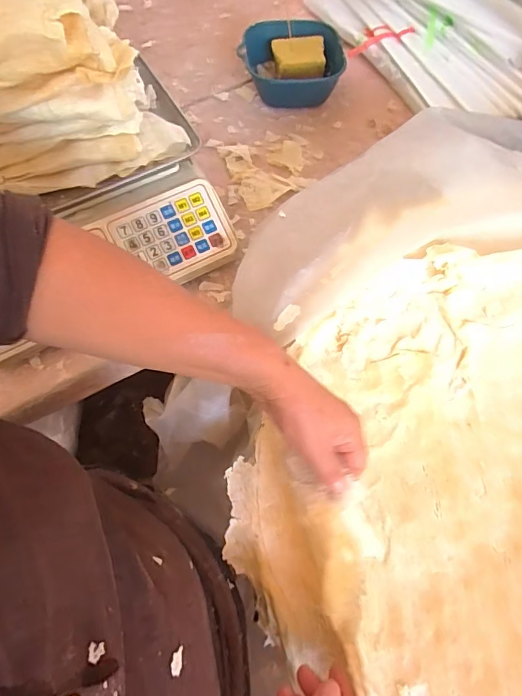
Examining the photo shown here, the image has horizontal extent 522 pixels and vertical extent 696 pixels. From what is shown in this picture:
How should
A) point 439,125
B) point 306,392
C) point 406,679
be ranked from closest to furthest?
1. point 306,392
2. point 406,679
3. point 439,125

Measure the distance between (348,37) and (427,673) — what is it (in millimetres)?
835

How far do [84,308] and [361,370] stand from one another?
0.928ft

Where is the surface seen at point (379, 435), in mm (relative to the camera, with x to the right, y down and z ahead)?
(123, 90, 437)

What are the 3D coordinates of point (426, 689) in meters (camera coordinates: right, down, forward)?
(0.133, 0.273, 0.344)

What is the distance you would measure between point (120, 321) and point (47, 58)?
268 millimetres

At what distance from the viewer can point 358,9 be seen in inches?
25.88

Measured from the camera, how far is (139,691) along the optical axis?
21.6 centimetres

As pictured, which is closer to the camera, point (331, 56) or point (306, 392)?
point (306, 392)

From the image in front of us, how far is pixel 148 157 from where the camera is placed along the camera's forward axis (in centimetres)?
49.4

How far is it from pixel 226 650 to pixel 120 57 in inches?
19.97

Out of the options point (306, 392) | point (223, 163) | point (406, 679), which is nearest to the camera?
point (306, 392)

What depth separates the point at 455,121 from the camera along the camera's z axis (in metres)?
0.456

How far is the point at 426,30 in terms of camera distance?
0.616 metres

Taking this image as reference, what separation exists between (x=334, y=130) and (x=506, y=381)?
44.3 centimetres

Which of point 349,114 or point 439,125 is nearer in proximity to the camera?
point 439,125

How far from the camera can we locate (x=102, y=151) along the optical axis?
0.472 meters

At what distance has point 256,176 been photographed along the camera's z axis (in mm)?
610

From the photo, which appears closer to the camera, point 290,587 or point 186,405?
point 290,587

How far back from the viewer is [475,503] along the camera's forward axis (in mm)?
415

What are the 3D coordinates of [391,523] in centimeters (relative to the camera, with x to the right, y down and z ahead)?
(12.3, 16.4, 40.0)

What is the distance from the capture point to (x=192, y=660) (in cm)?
25.2

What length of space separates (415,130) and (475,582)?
0.454 meters
